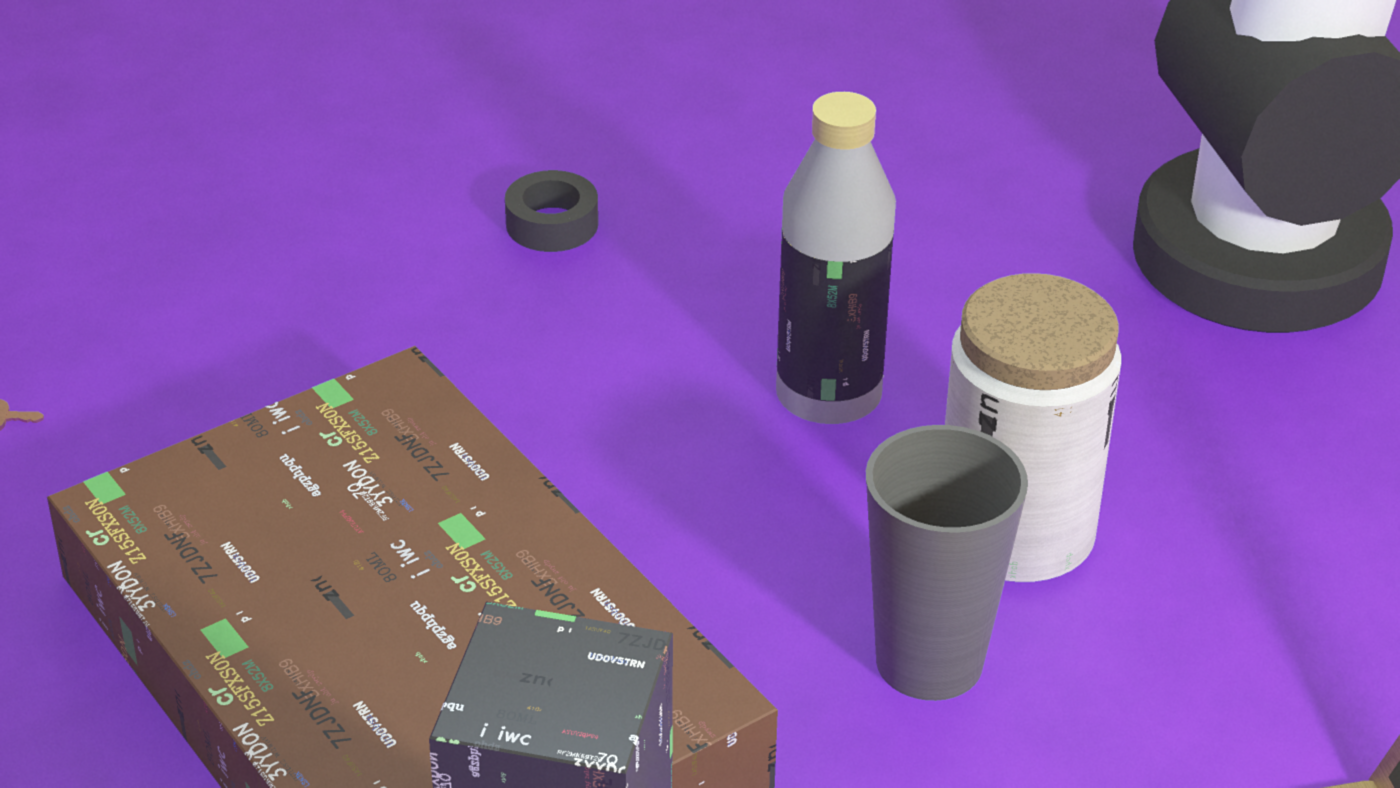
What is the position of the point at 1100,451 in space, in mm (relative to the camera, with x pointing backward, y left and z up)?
(-1205, -185, -27)

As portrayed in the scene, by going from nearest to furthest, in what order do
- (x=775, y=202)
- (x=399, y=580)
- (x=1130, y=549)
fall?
(x=399, y=580) < (x=1130, y=549) < (x=775, y=202)

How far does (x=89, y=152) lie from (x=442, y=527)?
17.56 inches

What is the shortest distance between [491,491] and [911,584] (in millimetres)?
208

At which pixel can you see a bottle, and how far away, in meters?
[835,268], 1.269 meters

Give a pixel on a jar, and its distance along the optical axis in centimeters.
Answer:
[1041, 405], 116.7 centimeters

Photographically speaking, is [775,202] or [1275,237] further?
[775,202]

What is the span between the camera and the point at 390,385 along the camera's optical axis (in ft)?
4.167

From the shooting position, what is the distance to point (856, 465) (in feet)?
4.292

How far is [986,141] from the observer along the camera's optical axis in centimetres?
153.1

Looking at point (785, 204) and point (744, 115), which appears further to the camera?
point (744, 115)

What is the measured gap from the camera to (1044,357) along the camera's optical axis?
1162mm

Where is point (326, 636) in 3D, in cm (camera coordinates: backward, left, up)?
(-113.8, 16.3, -10.6)

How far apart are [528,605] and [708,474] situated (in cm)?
17.6

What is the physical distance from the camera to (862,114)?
1.239 m

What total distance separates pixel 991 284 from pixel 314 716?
365mm

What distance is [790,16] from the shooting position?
1.636m

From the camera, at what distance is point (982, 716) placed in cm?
117.7

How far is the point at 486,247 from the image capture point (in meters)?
1.446
